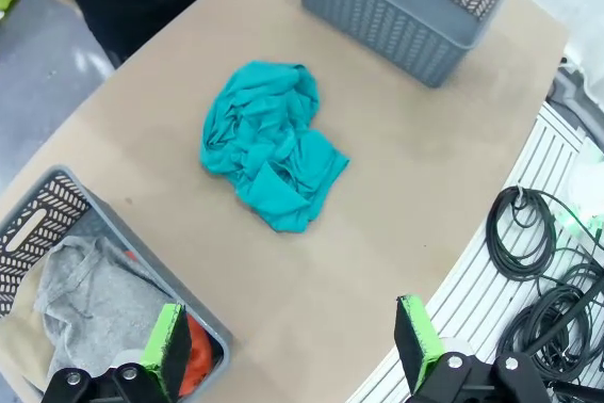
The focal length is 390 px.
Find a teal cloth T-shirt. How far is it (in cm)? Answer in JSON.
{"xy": [280, 164], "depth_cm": 49.7}
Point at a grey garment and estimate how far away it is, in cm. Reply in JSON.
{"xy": [100, 303], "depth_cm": 34.2}
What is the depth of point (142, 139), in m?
0.546
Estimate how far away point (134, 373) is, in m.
0.086
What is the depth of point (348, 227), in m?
0.500
